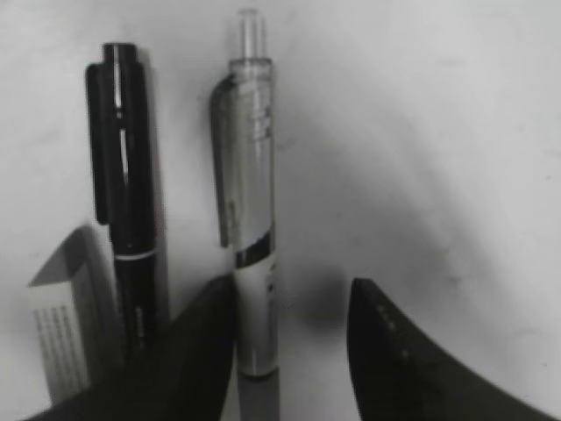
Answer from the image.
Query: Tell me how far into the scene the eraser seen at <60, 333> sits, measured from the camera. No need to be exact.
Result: 10 cm.
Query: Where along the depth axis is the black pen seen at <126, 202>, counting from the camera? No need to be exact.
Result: 10 cm.
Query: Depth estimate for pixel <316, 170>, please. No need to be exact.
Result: 12 cm.
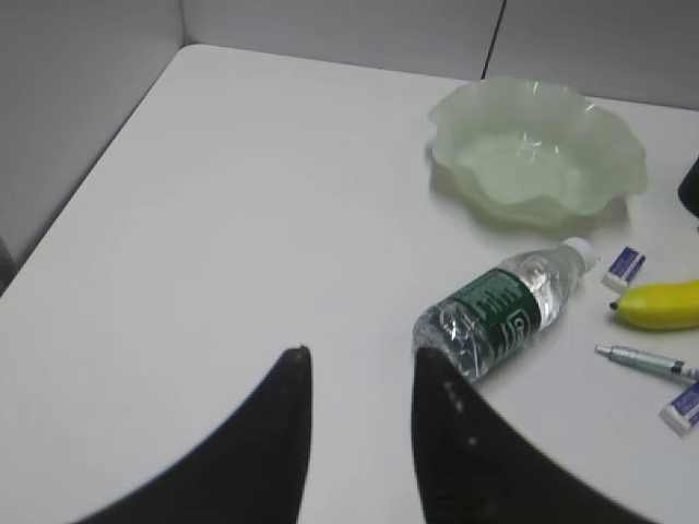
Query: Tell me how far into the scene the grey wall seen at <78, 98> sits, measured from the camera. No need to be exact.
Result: 52 cm.
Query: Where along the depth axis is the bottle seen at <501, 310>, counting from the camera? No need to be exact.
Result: 38 cm.
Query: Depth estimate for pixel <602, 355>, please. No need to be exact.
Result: 44 cm.
